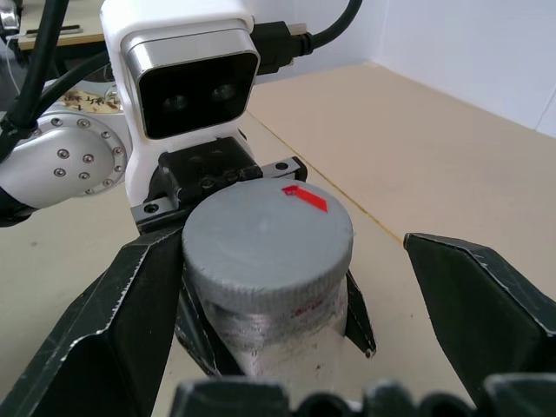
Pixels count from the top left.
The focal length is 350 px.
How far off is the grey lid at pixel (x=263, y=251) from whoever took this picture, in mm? 88
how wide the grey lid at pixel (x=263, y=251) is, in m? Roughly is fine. 0.04
